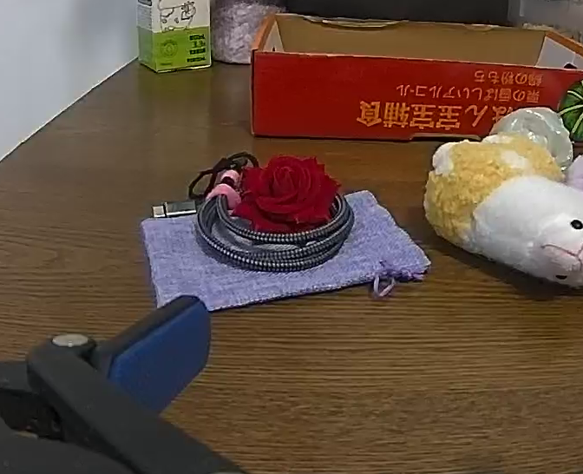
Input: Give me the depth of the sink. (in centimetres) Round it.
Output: No sink in view.
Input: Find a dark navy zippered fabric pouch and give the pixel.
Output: Not found.
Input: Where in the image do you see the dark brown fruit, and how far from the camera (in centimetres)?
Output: No dark brown fruit in this image.
Input: Is there a plush hamster in this image?
Output: Yes.
Input: What's the distance to the point at (442, 378) from the camera position (centimetres)? Round it.
Output: About 26 cm.
Input: Point to a red rose, then give the depth in centimetres.
Output: (286, 191), 36 cm
Input: Quick check: how far is the point at (184, 412) from the purple cloth bag located at (282, 285) (centimetres)? Round it.
Output: About 10 cm.
Input: Compute the depth of the red cardboard box located at (421, 101) in camera coordinates. (in centimetres) Round it.
Output: About 50 cm.
